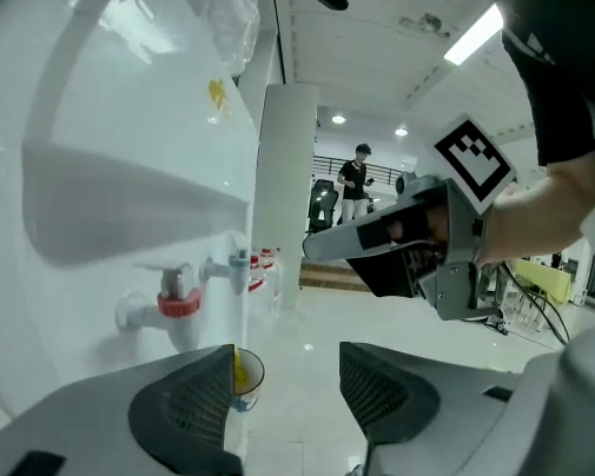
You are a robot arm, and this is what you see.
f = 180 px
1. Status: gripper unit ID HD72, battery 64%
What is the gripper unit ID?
HD72
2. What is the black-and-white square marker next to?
A person's wrist
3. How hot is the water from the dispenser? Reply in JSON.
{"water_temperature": null, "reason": "can't tell from a photo"}
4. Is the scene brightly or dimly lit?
It is brightly lit, with ceiling lights on.
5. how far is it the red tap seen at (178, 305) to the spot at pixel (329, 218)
About 126.0 inches, straight-line.
